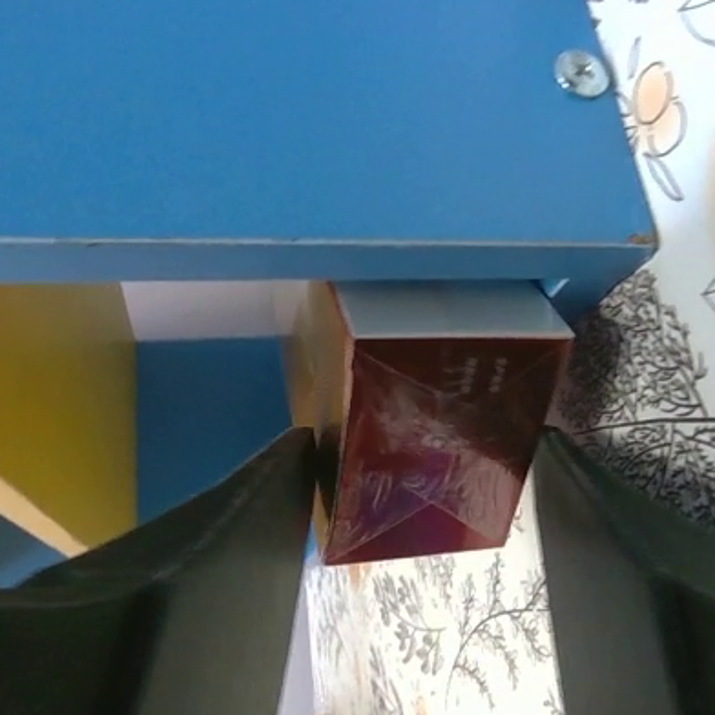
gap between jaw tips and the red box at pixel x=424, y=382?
About 3.2 centimeters.

